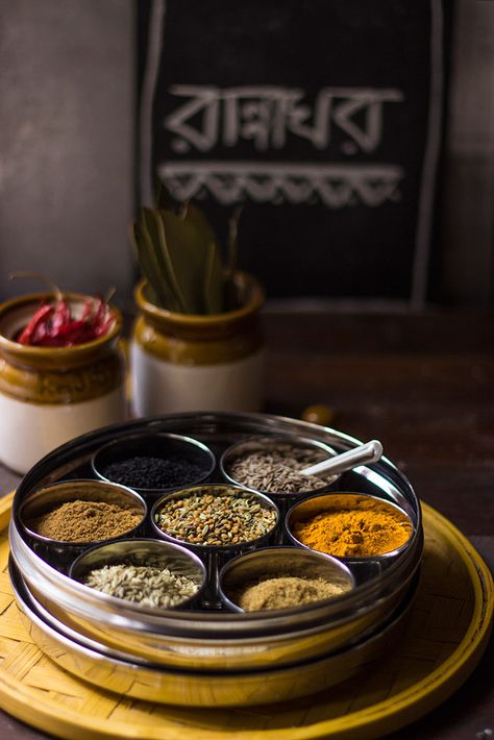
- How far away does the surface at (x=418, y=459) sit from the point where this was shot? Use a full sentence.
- The surface at (x=418, y=459) sits 96.8 centimeters from the camera.
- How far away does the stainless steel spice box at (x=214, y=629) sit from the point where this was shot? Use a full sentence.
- The stainless steel spice box at (x=214, y=629) sits 71.5 centimeters from the camera.
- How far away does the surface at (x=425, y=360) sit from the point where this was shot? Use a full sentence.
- The surface at (x=425, y=360) sits 111.0 centimeters from the camera.
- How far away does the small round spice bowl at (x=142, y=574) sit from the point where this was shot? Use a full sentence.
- The small round spice bowl at (x=142, y=574) sits 76.5 centimeters from the camera.
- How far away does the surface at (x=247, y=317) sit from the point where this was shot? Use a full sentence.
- The surface at (x=247, y=317) sits 95.5 centimeters from the camera.
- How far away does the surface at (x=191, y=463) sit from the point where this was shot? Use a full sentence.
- The surface at (x=191, y=463) sits 87.8 centimeters from the camera.
